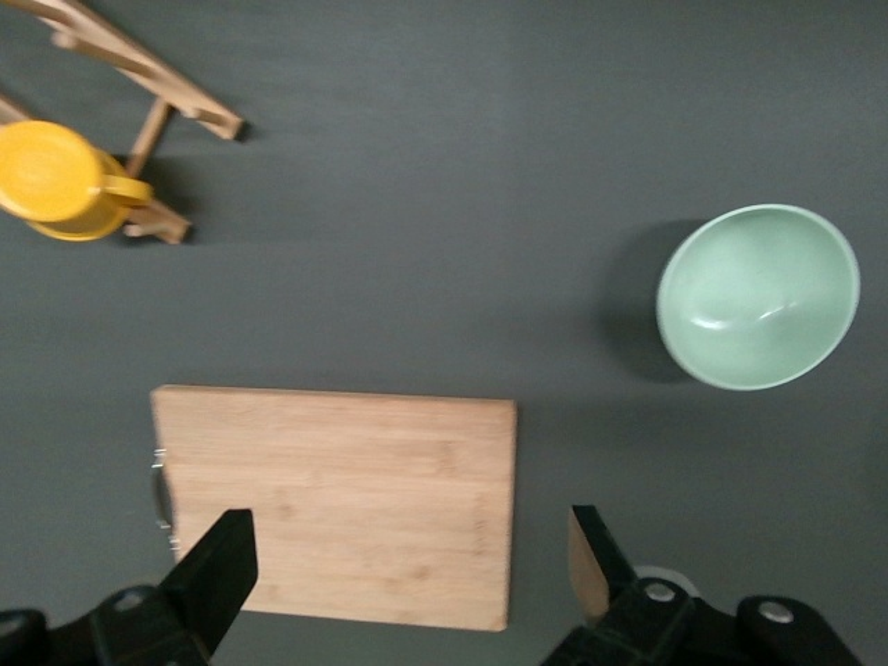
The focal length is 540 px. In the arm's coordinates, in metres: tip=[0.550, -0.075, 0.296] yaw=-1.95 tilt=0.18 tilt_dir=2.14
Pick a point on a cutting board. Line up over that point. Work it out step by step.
Cutting board: at (378, 496)
Spot straight below the gripper: (473, 327)
Error right in the picture ≈ -0.089 m
Error up in the picture ≈ -0.157 m
Picture right, in the arm's axes = (cos(yaw), sin(yaw)) = (cos(-1.95), sin(-1.95)) = (-0.370, -0.929)
Picture up, in the arm's axes = (-sin(yaw), cos(yaw)) = (0.929, -0.370)
Move = error right × picture right + error up × picture up = -0.089 × (-0.370, -0.929) + (-0.157) × (0.929, -0.370) = (-0.113, 0.141) m
New position = tip + move = (0.550, -0.075) + (-0.113, 0.141) = (0.437, 0.066) m
Distance to move = √((-0.113)² + 0.141²) = 0.181 m
Already lined up (within 0.02 m)? 0.181 ≥ 0.02, so no
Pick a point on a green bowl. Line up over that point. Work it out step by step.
Green bowl: at (759, 290)
Spot straight below the gripper: (473, 327)
Error right in the picture ≈ 0.224 m
Error up in the picture ≈ 0.032 m
Picture right, in the arm's axes = (cos(yaw), sin(yaw)) = (cos(-1.95), sin(-1.95)) = (-0.370, -0.929)
Picture up, in the arm's axes = (-sin(yaw), cos(yaw)) = (0.929, -0.370)
Move = error right × picture right + error up × picture up = 0.224 × (-0.370, -0.929) + 0.032 × (0.929, -0.370) = (-0.053, -0.220) m
New position = tip + move = (0.550, -0.075) + (-0.053, -0.220) = (0.497, -0.295) m
Distance to move = √((-0.053)² + (-0.220)²) = 0.226 m
Already lined up (within 0.02 m)? 0.226 ≥ 0.02, so no
